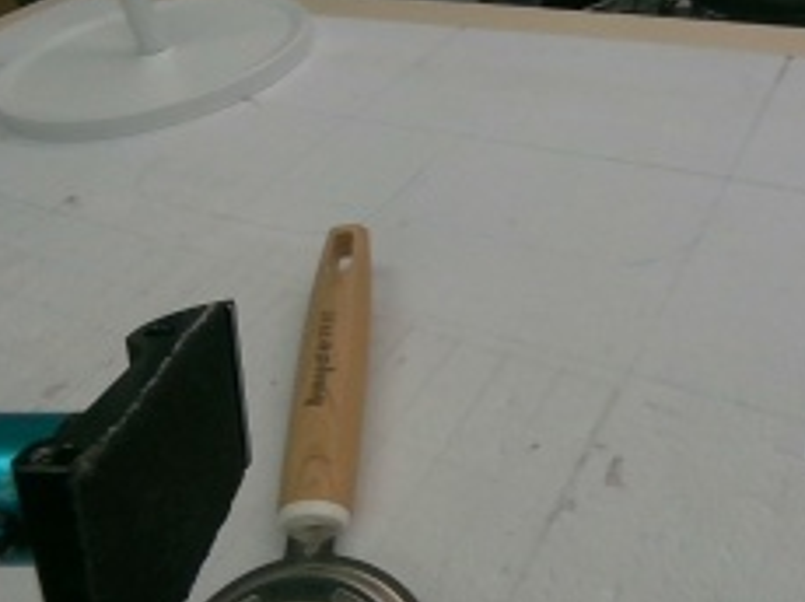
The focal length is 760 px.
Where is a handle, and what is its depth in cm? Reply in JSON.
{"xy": [323, 432], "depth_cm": 22.0}
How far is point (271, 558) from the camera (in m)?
0.211
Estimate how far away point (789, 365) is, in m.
0.243
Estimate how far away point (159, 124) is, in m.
0.433
